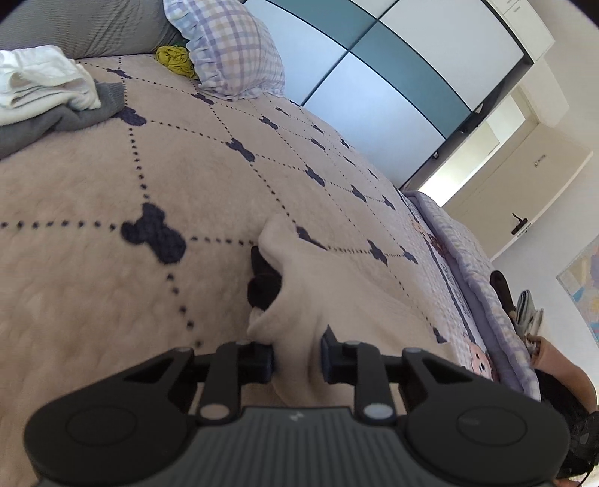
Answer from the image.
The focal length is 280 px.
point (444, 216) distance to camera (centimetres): 113
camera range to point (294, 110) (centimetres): 100
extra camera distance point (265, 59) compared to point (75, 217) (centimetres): 56
